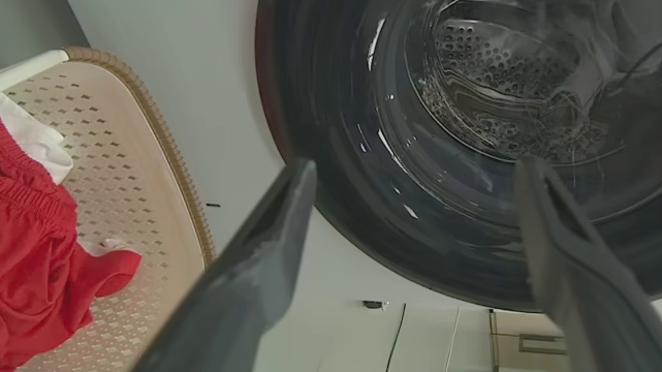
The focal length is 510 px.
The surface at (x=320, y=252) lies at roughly 62.3 cm from the camera.
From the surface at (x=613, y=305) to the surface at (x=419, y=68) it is 42.0 cm.
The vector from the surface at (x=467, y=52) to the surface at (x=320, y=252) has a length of 29.9 cm.
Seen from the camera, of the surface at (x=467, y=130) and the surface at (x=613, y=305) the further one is the surface at (x=467, y=130).
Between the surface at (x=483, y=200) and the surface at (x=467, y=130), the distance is 7.9 cm.
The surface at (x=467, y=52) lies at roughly 45.9 cm from the camera.
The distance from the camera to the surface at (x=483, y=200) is 52.4 cm.
